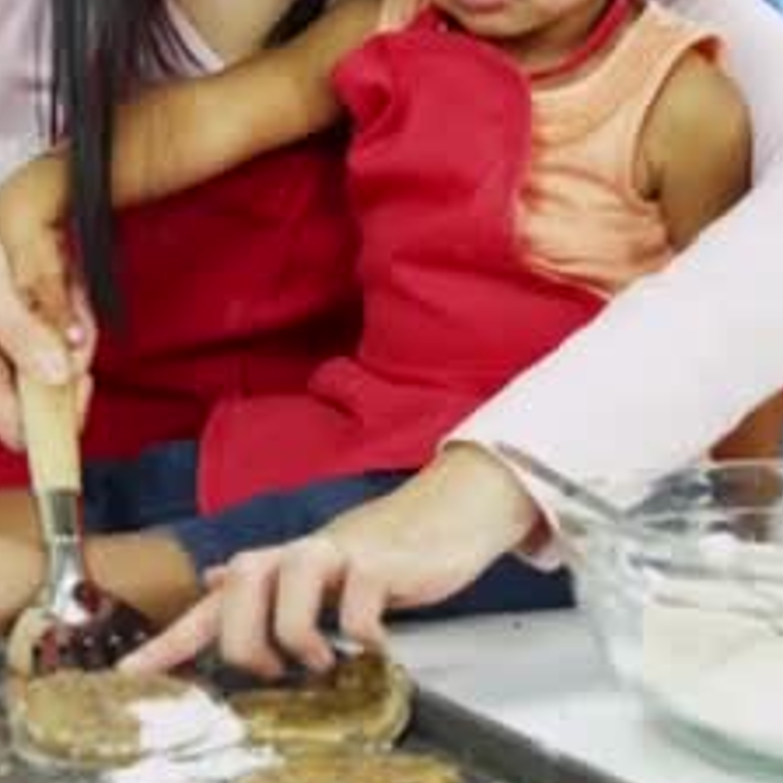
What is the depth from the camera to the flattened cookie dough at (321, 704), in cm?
78.3
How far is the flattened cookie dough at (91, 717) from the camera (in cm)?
75.6
